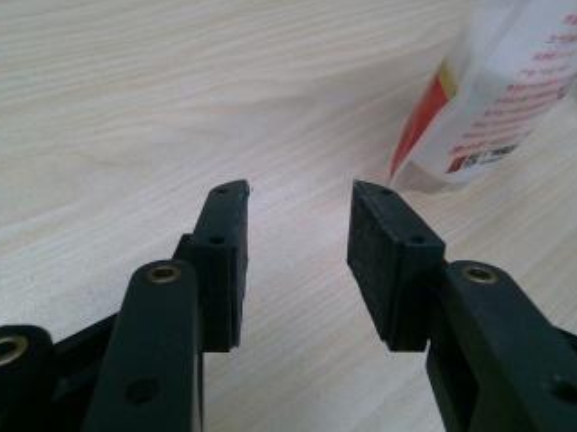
Could you estimate how far point (2, 302) is from the camera? (in inches)
=> Maybe 4.9 in.
Tell me the depth offset from point (328, 394) to point (337, 89). (in inches)
=> 3.6 in, approximately.
Please determine whether point (172, 252) is closer to the camera than point (283, 396).
=> no
how about point (252, 281), is it farther than 2 in from the camera
=> yes
Could you work out the distance between point (328, 394) and point (337, 89)? (in inches)
=> The distance is about 6.4 in.
